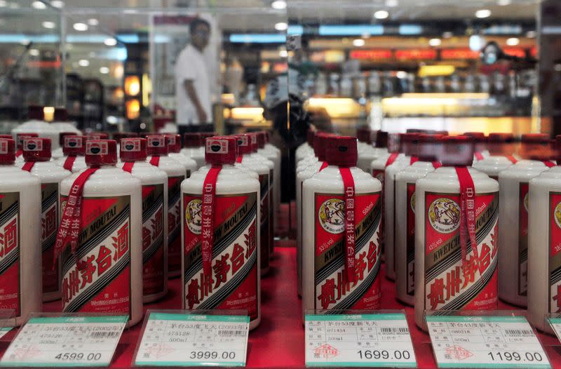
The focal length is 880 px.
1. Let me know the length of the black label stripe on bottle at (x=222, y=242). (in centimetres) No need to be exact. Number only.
10
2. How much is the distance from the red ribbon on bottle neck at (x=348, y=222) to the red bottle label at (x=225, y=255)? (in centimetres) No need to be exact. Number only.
13
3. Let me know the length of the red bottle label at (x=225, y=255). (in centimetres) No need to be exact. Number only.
12
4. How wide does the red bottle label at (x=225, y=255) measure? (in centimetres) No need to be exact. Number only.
7
